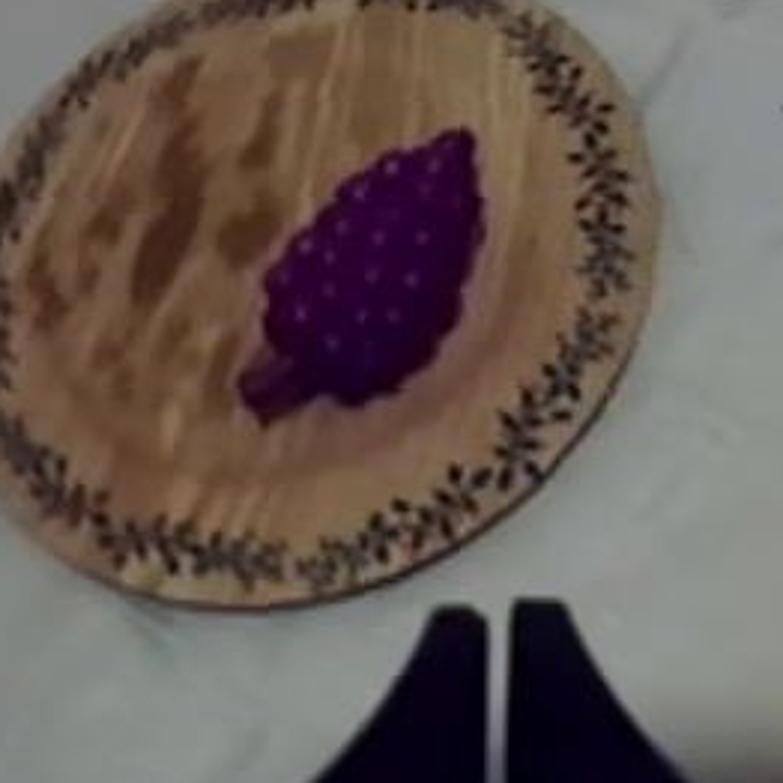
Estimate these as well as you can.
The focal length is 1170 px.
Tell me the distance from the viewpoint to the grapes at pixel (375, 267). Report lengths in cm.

The camera sees the grapes at pixel (375, 267) at a depth of 40.4 cm.

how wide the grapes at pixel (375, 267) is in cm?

The real-world width of the grapes at pixel (375, 267) is close to 6.3 cm.

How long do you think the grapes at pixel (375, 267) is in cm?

Along its longest axis, the grapes at pixel (375, 267) measures 12.3 cm.

